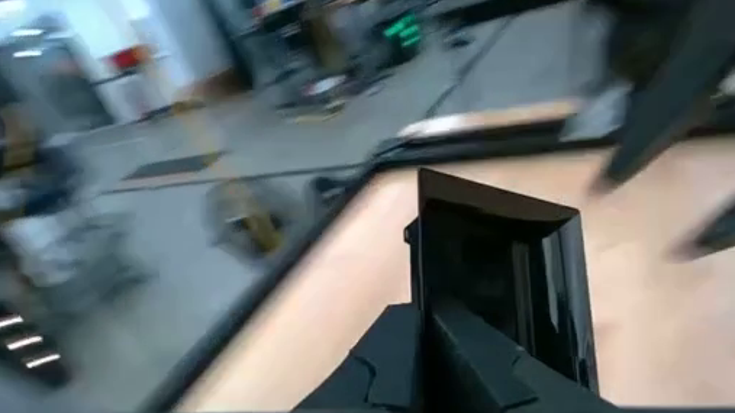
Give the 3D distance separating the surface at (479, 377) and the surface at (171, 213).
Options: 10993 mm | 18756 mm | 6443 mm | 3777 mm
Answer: 3777 mm
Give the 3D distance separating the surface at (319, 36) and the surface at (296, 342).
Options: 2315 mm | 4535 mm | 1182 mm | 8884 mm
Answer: 4535 mm
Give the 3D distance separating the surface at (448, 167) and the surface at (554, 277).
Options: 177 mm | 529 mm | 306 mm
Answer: 529 mm
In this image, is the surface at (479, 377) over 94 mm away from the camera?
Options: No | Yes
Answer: No
